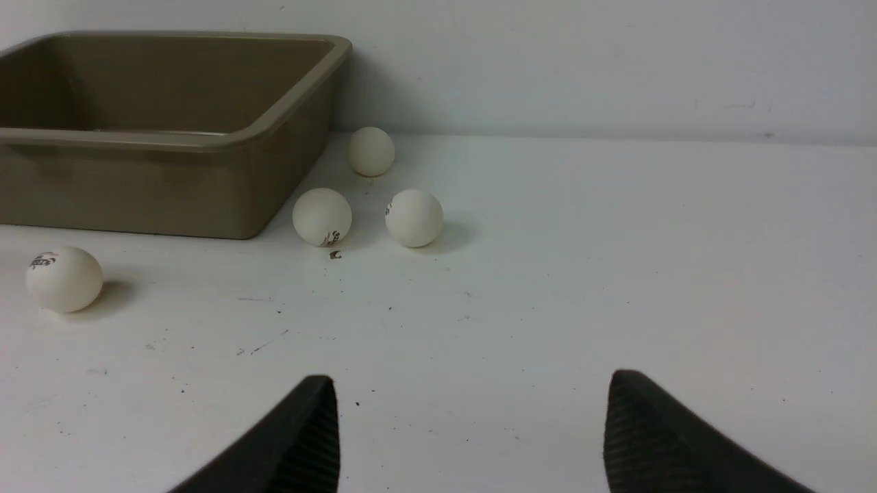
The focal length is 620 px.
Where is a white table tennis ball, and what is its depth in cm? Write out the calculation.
Pixel: (65, 274)
Endpoints: (54, 249), (75, 311)
Size in the image = sqrt((75 - 54)^2 + (311 - 249)^2) = 65 px
Physical size ≈ 3.9 cm
Depth = focal length * physical size / size in the image = 620 * 3.9 / 65 = 37.2 cm
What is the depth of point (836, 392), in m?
0.318
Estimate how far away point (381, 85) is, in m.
0.576
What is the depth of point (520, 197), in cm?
48.8
